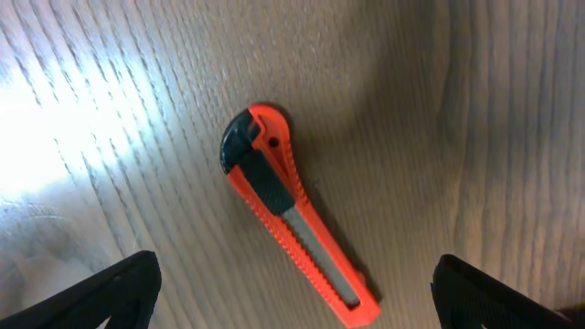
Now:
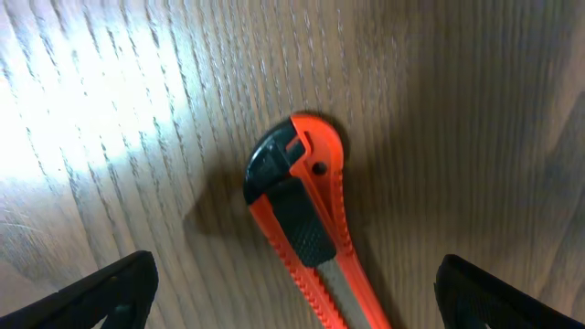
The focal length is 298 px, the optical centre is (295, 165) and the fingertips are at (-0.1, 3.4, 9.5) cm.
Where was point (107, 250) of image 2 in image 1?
[123, 229]
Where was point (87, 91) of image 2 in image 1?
[97, 106]
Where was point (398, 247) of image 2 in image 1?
[343, 197]
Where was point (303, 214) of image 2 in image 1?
[266, 175]
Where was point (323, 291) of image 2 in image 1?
[290, 235]
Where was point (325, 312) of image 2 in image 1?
[295, 252]
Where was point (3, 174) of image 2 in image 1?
[36, 178]
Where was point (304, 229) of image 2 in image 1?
[268, 186]
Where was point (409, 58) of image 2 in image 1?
[325, 57]
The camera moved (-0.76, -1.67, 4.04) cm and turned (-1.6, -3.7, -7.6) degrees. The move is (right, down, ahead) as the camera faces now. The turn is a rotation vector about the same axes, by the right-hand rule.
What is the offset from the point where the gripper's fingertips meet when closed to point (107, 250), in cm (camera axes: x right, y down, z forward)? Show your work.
Same point in image 1: (123, 229)
Lens distortion: small
With the camera's turn undone = (123, 229) rotated by (1.6, 3.7, 7.6) degrees = (142, 197)
Disparity in y = 197 - 250 = -53 px
Pixels from centre = 197 - 165 = 32 px
Depth = (focal length · move down - pixels from centre · move ahead) / disparity = (298 · (-1.67) - 32 · 4.04) / (-53) = (-497.66 - 129.28) / (-53) = -626.94 / (-53) = 11.8 cm
Right of the camera = (x - centre x) · depth / focal length = (107 - 295) · 11.8 / 298 = -7.4 cm
Down from the camera = (y - centre y) · depth / focal length = (250 - 165) · 11.8 / 298 = 3.4 cm
Offset = (right, down, depth) - fingertips = (-7.4, 3.4, 11.8) - (-0.1, 3.4, 9.5) = (-7.3, 0.0, 2.3) cm
Would the fingertips close on that exact spot? no
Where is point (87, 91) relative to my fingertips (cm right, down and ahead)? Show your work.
Same point in image 1: (97, 106)
Lens distortion: small
With the camera's turn undone = (97, 106) rotated by (1.6, 3.7, 7.6) degrees = (132, 76)
Disparity in x = 132 - 87 = 45 px
Pixels from centre = 132 - 295 = -163 px
Depth = (focal length · move right - pixels from centre · move ahead) / disparity = (298 · (-0.76) - (-163) · 4.04) / 45 = (-226.48 - (-658.52)) / 45 = 432.04 / 45 = 9.6 cm
Right of the camera = (x - centre x) · depth / focal length = (87 - 295) · 9.6 / 298 = -6.7 cm
Down from the camera = (y - centre y) · depth / focal length = (91 - 165) · 9.6 / 298 = -2.4 cm
Offset = (right, down, depth) - fingertips = (-6.7, -2.4, 9.6) - (-0.1, 3.4, 9.5) = (-6.6, -5.8, 0.1) cm
Would the fingertips close on that exact spot? no
